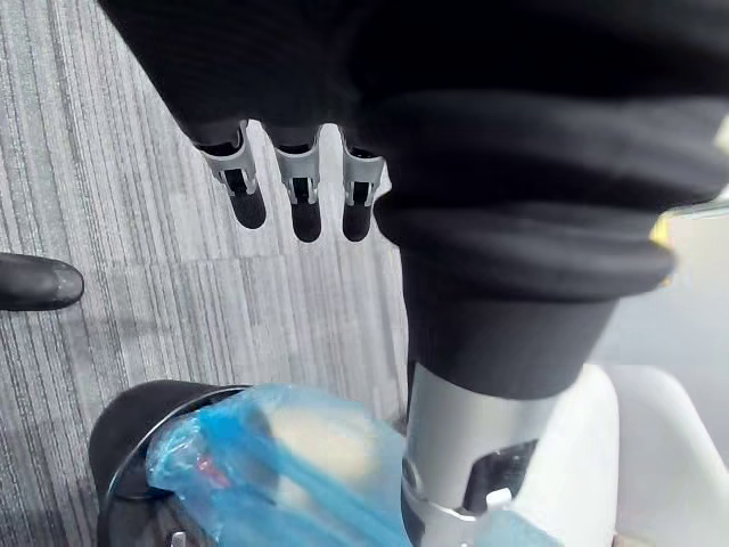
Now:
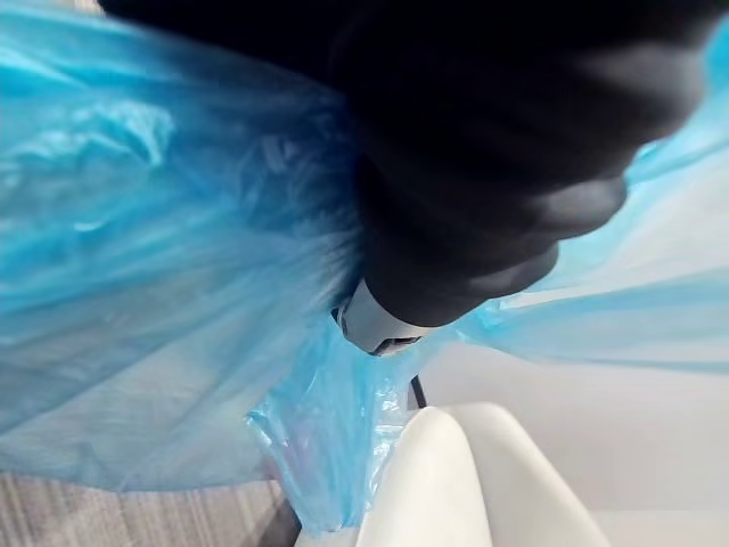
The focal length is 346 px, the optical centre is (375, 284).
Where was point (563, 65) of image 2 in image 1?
on the gripper
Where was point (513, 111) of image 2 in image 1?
on the gripper
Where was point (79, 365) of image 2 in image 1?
hidden
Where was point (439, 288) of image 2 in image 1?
on the gripper
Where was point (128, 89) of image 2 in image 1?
out of view
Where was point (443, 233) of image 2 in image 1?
on the gripper
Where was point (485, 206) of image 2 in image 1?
on the gripper
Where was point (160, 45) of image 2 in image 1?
out of view
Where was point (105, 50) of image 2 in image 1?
out of view
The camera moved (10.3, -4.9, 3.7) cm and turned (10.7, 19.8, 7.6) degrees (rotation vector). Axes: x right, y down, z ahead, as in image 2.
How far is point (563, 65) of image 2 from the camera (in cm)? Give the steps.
In image 1: it moves with the camera, so can't triangulate
Depth by eye ≈ 3.9 cm
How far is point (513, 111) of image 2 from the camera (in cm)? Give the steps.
In image 1: it moves with the camera, so can't triangulate
Depth by eye ≈ 4.5 cm
